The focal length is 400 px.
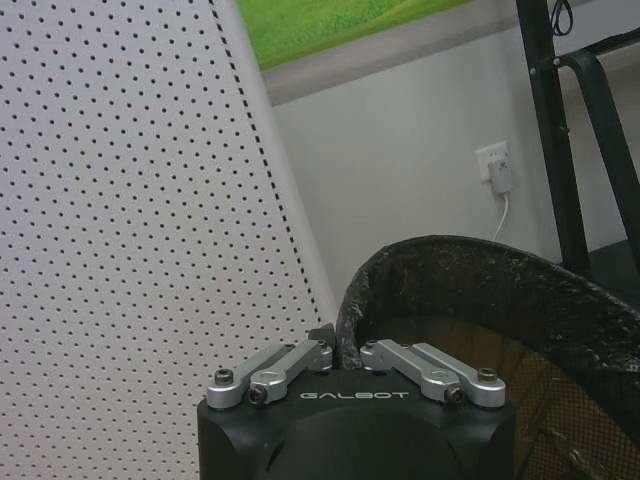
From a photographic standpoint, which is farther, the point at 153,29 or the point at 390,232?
the point at 390,232

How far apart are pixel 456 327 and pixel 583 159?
0.99 m

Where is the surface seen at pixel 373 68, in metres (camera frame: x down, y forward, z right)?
(-0.435, 0.963, 0.130)

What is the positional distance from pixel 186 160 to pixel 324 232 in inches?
23.71

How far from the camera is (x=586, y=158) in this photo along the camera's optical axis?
3.435 feet

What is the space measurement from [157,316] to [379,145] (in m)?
0.71

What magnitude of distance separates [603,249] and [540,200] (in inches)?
8.17

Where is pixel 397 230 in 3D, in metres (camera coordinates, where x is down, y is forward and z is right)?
(-0.040, 1.049, 0.205)

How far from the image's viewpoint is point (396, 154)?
101.0 cm

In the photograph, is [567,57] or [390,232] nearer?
[567,57]

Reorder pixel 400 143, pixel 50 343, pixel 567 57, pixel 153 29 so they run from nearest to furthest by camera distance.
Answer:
1. pixel 153 29
2. pixel 50 343
3. pixel 567 57
4. pixel 400 143

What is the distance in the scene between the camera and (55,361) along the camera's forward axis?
19.56 inches

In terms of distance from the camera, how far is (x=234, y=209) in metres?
0.48

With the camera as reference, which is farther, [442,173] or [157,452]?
[442,173]

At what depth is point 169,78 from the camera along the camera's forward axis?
0.44 metres

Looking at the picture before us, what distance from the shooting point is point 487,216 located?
105.7 centimetres

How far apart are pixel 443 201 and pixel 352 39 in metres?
0.46

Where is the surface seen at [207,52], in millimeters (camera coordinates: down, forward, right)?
(-215, 436, -125)

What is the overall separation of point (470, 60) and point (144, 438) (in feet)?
3.43

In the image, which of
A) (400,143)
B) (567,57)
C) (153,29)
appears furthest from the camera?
(400,143)

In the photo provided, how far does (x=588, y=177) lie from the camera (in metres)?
1.06

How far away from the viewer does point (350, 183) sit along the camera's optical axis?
3.334ft

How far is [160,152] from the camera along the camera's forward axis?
457 millimetres
